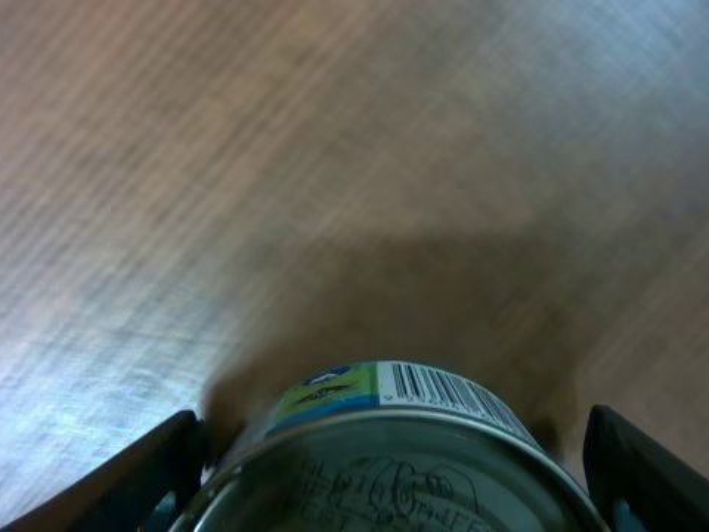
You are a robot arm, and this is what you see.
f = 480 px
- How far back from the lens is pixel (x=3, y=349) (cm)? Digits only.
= 10.7
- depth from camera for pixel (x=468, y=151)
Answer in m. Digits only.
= 0.099
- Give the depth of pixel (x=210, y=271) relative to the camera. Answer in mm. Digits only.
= 104
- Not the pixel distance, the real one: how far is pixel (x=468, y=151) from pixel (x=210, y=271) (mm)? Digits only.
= 60
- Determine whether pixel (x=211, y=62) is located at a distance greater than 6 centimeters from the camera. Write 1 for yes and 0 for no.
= 1
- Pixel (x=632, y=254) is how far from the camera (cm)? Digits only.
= 9.9
